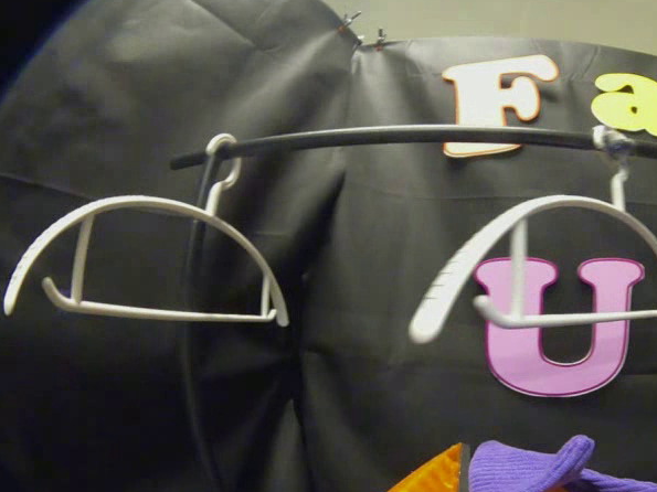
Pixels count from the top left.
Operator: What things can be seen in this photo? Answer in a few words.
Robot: White hangers, black rail, cut-out letters, black sheeting, purple knit fabric, orange item
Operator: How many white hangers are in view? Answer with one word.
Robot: Two
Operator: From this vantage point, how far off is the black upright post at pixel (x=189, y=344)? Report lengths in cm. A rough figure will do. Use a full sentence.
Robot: From the lens, the black upright post at pixel (x=189, y=344) is about 32 centimeters away.
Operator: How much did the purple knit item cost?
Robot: The photo can't tell me what the purple knit item cost.
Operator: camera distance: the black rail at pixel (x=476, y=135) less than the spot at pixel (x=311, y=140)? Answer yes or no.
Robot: Yes.
